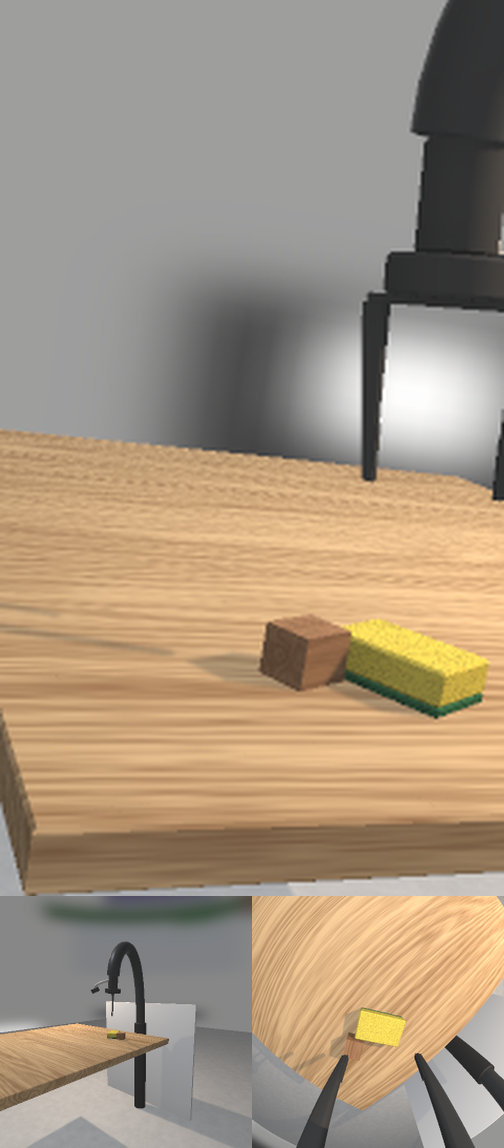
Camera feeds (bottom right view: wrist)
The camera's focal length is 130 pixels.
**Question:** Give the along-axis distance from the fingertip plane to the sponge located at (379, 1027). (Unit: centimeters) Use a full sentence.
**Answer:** Along where the gripper points, the separation between its tips and the sponge located at (379, 1027) is 9.6 cm.

